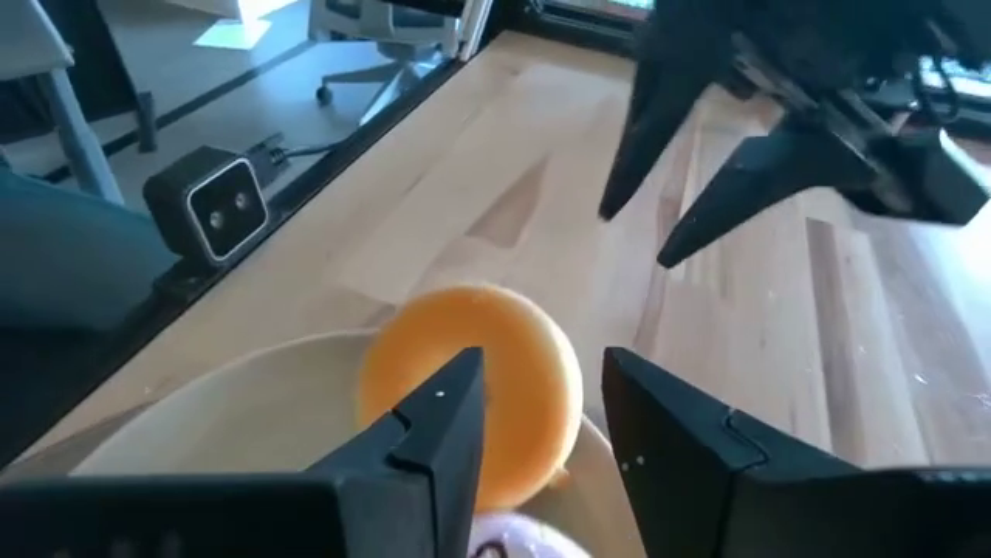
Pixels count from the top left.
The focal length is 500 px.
Left/right direction to push the large beige plate at (259, 417) to the donut at (462, 316): right.
The vertical direction in the image that takes the gripper toward the large beige plate at (259, 417) is down.
The way the large beige plate at (259, 417) must go, vertically in the frame, to land at the donut at (462, 316) is up.
